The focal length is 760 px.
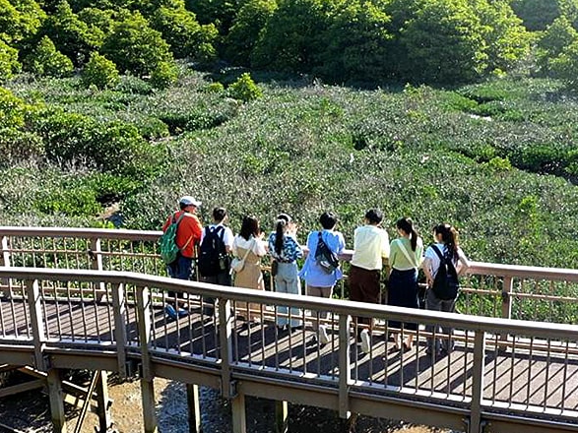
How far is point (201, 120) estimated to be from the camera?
2736cm

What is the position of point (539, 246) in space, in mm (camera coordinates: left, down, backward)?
(-4787, 575, -14398)

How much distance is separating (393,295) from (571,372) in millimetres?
1879

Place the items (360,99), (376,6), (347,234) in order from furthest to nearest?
1. (376,6)
2. (360,99)
3. (347,234)

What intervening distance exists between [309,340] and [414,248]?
1498mm

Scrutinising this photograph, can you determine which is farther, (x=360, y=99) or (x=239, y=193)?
(x=360, y=99)

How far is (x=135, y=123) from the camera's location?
86.2 feet

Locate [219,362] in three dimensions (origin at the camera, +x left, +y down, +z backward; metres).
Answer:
(0.70, 1.47, -7.67)

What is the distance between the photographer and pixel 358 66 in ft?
125

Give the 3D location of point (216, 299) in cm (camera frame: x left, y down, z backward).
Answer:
(79, 90, -825)

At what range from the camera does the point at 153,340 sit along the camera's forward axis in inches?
320

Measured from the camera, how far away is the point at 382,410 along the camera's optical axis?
7071mm

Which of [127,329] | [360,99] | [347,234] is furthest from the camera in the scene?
[360,99]

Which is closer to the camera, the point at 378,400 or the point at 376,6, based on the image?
the point at 378,400

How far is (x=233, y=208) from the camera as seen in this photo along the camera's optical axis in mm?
16235

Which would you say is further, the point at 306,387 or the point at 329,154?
the point at 329,154

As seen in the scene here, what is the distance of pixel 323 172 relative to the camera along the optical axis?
1944 centimetres

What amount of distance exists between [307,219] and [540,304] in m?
5.17

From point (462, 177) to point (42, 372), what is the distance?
42.6 ft

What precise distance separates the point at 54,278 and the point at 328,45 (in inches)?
1316

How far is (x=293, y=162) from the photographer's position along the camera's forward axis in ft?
66.3

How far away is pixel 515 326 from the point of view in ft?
20.5

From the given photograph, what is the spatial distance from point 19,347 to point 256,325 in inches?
103
